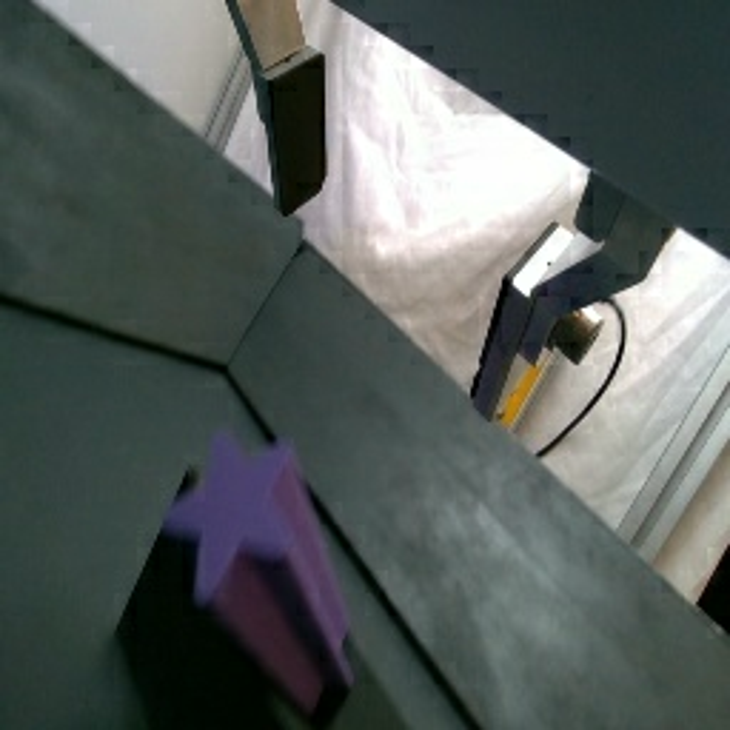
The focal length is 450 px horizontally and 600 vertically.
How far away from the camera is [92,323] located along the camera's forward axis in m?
0.407

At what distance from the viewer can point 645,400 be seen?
51.1 centimetres

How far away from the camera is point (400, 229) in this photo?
0.663 metres

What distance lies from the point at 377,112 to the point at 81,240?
0.490m

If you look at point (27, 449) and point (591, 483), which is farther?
point (591, 483)

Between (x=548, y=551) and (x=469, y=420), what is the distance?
0.424 ft

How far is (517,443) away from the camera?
47.6 cm

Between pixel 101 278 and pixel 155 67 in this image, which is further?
pixel 155 67

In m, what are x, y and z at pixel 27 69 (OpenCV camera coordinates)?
(-0.280, -0.190, 0.376)

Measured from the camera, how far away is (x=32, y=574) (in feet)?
0.692

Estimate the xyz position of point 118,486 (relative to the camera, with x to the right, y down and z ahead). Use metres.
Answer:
(-0.156, 0.058, 0.290)

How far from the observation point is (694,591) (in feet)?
1.471

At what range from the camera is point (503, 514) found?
16.88 inches

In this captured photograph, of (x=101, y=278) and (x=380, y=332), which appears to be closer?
(x=101, y=278)

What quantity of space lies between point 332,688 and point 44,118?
0.416 metres

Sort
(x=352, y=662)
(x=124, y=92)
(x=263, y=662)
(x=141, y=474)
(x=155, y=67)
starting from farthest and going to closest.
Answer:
1. (x=155, y=67)
2. (x=124, y=92)
3. (x=141, y=474)
4. (x=352, y=662)
5. (x=263, y=662)

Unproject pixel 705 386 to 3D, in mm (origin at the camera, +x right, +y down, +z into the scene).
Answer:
(364, 14, 461)

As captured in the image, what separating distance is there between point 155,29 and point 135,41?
4.2cm

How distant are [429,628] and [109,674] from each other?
0.250 meters

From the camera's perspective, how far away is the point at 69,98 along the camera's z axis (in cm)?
40.4

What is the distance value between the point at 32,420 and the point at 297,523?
0.722 feet

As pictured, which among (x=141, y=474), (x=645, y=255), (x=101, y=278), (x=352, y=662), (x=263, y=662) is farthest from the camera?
(x=101, y=278)

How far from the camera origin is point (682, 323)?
50.5 centimetres
